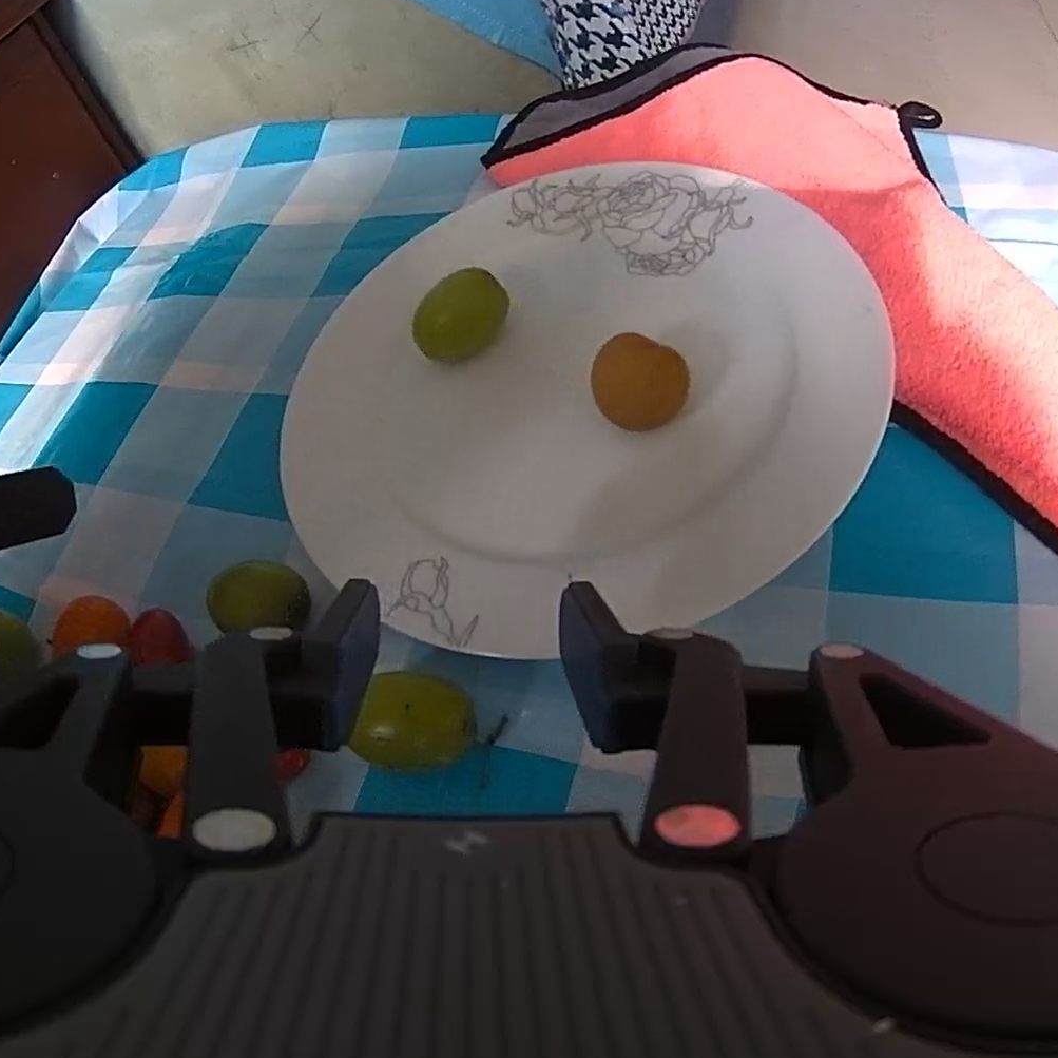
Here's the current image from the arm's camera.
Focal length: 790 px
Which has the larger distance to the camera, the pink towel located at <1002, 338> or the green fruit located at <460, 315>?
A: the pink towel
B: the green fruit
B: the green fruit

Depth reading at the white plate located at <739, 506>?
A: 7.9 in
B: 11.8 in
A: 7.9 in

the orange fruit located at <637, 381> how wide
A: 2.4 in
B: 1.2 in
B: 1.2 in

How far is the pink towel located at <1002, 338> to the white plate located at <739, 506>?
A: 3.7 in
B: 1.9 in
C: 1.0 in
A: 3.7 in

